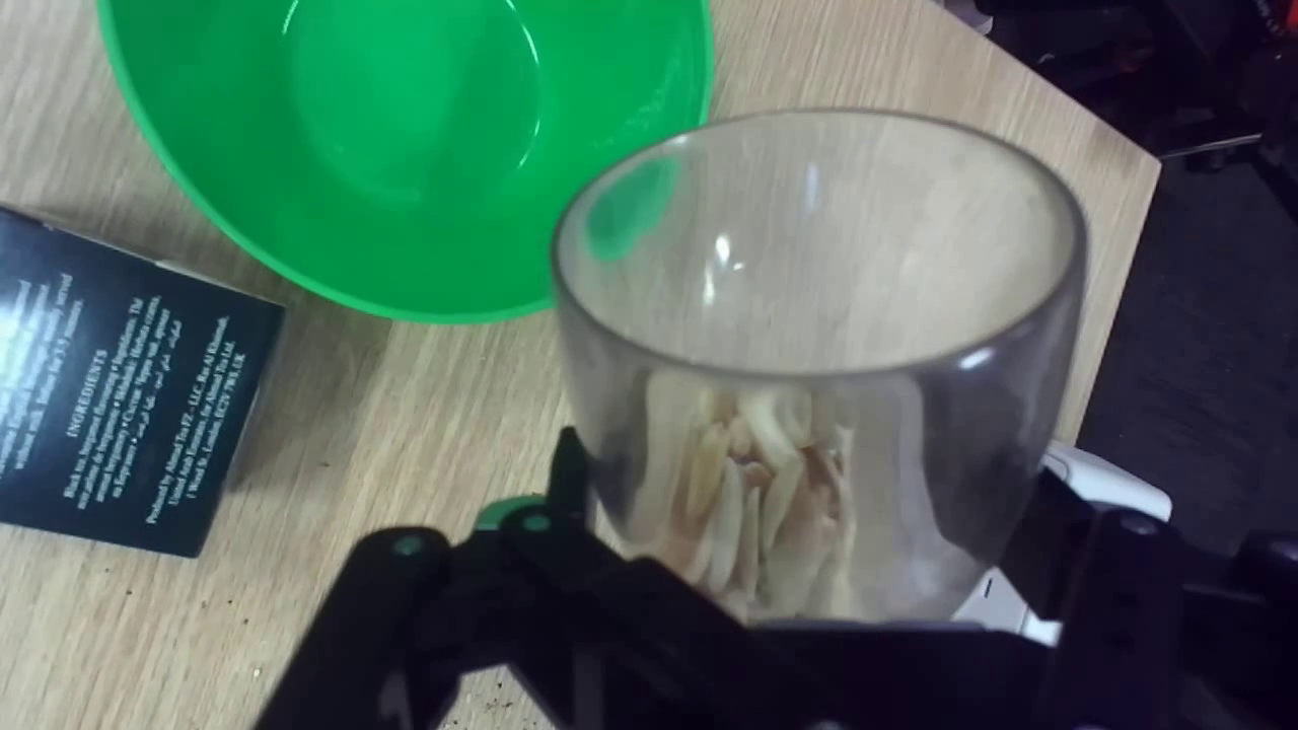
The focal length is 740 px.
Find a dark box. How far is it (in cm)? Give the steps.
Position in the image: (133, 395)
Edges: (48, 531), (144, 259)
Size in the image = sqrt((144 - 48)^2 + (531 - 259)^2) = 288 px
True size ≈ 7.0 cm
Distance from the camera = focal length * true size / size in the image = 740 * 7.0 / 288 = 18.0 cm
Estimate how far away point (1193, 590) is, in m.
0.106
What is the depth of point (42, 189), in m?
0.226
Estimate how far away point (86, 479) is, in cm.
18.1
